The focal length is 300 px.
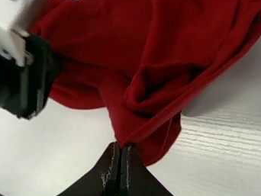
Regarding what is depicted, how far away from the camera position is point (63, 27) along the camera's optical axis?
37.0 cm

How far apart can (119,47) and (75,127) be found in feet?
0.49

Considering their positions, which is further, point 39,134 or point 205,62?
point 39,134

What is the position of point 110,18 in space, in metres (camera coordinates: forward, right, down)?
(0.334, -0.021, -0.088)

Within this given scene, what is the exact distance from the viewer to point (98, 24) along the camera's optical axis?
1.125ft

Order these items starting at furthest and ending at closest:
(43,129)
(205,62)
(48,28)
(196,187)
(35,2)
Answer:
1. (43,129)
2. (48,28)
3. (196,187)
4. (205,62)
5. (35,2)

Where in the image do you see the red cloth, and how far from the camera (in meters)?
(178,22), 0.284 meters

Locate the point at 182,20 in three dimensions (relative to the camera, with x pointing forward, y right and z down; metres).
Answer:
(0.283, 0.049, -0.072)

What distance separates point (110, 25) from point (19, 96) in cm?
12.3

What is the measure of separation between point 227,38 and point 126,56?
4.65 inches

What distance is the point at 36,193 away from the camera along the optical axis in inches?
20.53

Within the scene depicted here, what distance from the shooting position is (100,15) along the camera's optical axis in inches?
13.44

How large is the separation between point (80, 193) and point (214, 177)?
0.24 m

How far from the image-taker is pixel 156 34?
0.952 ft

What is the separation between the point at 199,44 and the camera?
0.881ft

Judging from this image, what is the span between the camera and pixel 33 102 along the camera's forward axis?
0.31 meters

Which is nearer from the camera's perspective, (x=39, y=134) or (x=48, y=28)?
(x=48, y=28)

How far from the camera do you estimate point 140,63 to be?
0.31 metres
